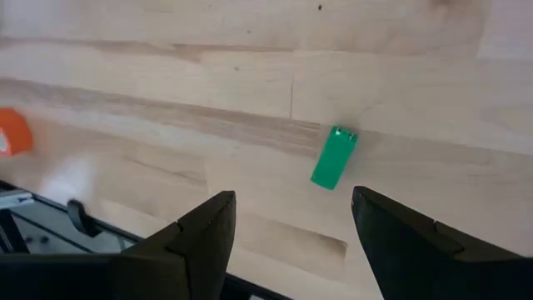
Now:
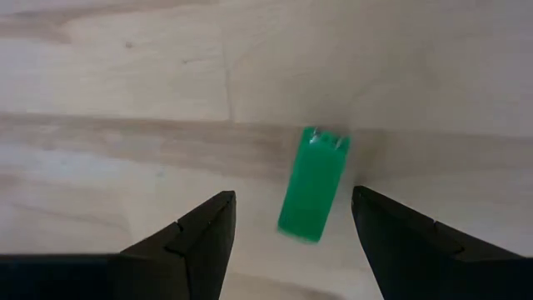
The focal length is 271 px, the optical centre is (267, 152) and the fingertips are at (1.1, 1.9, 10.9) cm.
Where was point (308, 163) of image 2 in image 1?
[332, 146]
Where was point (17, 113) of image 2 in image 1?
[152, 100]
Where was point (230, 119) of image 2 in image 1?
[289, 117]
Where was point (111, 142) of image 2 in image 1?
[209, 124]
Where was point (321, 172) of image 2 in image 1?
[339, 150]
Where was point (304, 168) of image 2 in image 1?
[330, 147]
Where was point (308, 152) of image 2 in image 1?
[333, 140]
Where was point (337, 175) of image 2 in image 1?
[348, 155]
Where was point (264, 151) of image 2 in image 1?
[307, 137]
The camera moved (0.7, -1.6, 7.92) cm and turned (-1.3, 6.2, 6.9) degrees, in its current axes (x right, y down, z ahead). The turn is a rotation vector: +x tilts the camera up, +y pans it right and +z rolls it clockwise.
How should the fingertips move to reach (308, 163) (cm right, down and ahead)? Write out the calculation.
Match in image 1: (332, 146)
Lens distortion: small
Without the rotation = (332, 146) rotated by (1.3, -6.2, -6.9) degrees = (300, 134)
Disparity in y = 134 - 163 = -29 px
Pixels from centre = 134 - 152 = -18 px
Depth = (focal length * move down - pixels from centre * move ahead) / disparity = (271 * (-1.6) - (-18) * 7.92) / (-29) = (-433.6 - (-142.56)) / (-29) = -291.04 / (-29) = 10.0 cm
Right of the camera = (x - centre x) * depth / focal length = (308 - 267) * 10.0 / 271 = 1.5 cm
Down from the camera = (y - centre y) * depth / focal length = (163 - 152) * 10.0 / 271 = 0.4 cm
From the fingertips = (right, down, depth) - fingertips = (1.5, 0.4, 10.0) - (1.1, 1.9, 10.9) = (0.4, -1.5, -0.9) cm
Between the fingers? maybe
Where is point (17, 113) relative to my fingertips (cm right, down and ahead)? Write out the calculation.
Match in image 1: (152, 100)
Lens distortion: small
Without the rotation = (152, 100) rotated by (1.3, -6.2, -6.9) degrees = (109, 107)
Disparity in x = 109 - 17 = 92 px
Pixels from centre = 109 - 267 = -158 px
Depth = (focal length * move right - pixels from centre * move ahead) / disparity = (271 * 0.7 - (-158) * 7.92) / 92 = (189.7 - (-1251.36)) / 92 = 1441.06 / 92 = 15.7 cm
Right of the camera ~ -14.7 cm
Down from the camera ~ -2.3 cm
From the fingertips = (right, down, depth) - fingertips = (-14.7, -2.3, 15.7) - (1.1, 1.9, 10.9) = (-15.8, -4.2, 4.8) cm
Between the fingers? no
